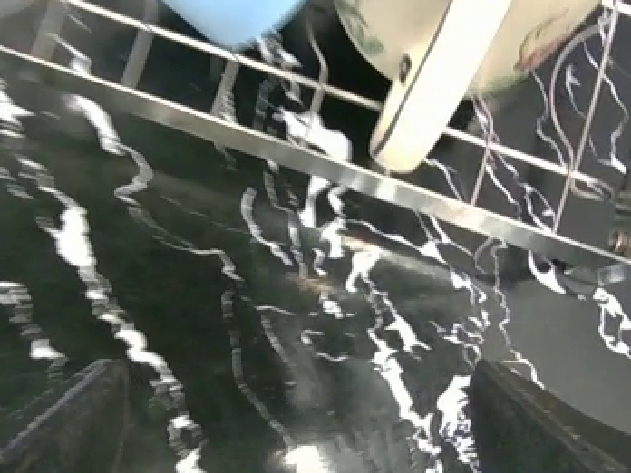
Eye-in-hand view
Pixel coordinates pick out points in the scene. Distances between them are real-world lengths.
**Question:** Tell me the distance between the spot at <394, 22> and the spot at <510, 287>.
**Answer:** Approx. 150 mm

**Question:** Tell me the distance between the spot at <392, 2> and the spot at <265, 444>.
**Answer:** Approx. 199 mm

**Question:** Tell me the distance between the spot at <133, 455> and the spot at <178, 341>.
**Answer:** Approx. 56 mm

